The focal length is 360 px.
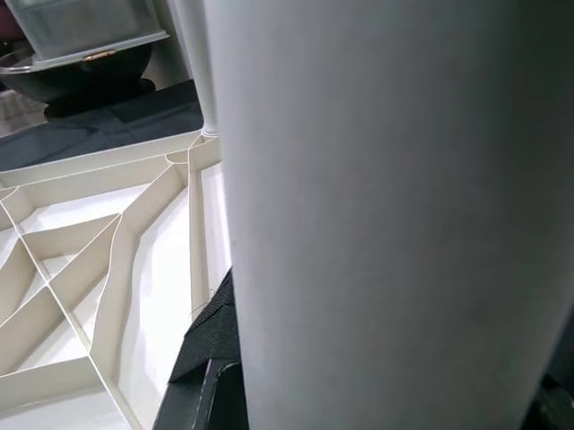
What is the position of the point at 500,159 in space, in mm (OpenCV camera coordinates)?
(26, -6, 44)

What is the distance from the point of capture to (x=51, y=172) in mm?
413

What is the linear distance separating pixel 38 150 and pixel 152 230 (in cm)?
31.4

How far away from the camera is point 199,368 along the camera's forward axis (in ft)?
0.209

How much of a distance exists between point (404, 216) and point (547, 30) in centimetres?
2.5

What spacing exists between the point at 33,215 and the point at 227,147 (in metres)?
0.404

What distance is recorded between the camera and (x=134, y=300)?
0.257 m

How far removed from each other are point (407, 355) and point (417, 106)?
3.7cm

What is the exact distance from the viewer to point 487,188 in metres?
0.046

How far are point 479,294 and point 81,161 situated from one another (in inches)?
17.92

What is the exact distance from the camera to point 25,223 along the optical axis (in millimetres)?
360

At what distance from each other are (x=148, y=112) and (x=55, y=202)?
235mm

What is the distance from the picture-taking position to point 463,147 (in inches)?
1.75

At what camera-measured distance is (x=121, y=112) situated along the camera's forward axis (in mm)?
580

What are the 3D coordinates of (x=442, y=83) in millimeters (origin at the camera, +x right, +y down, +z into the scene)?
(18, -15, 42)

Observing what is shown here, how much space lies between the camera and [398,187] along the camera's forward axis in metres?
0.047

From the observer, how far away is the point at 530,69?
1.61 inches

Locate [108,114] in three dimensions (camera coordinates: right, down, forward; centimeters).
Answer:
(-28.8, -15.7, 58.3)
